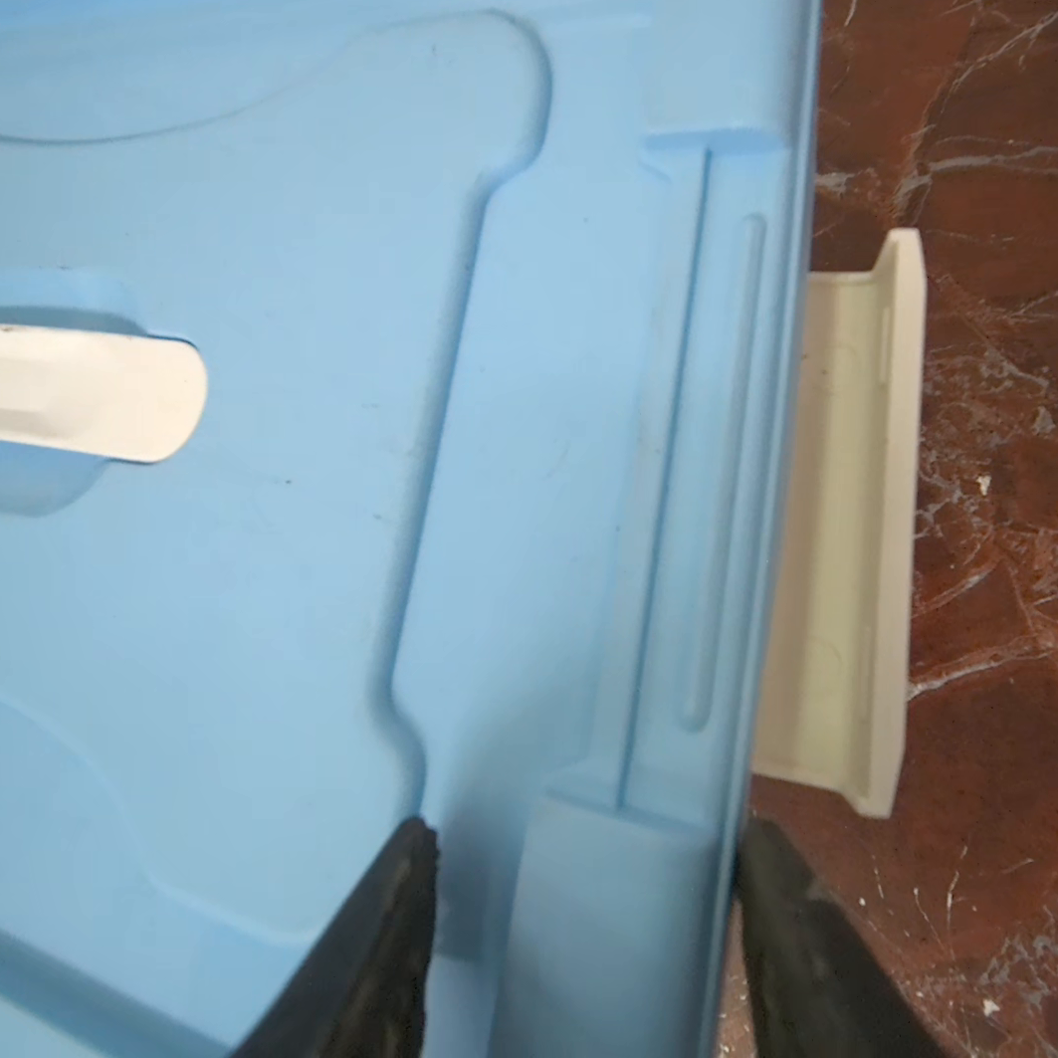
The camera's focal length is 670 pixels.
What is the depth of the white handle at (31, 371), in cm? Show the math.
Actual span ≈ 2.6 cm
Edges: (22, 443), (37, 326)
Span in the image = √((37 − 22)² + (443 − 326)²) = 118 px
Depth = focal length × actual span / span in the image = 670 × 2.6 / 118 = 14.8 cm
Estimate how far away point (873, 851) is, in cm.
23.2
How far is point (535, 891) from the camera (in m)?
0.090
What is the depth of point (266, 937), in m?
0.109
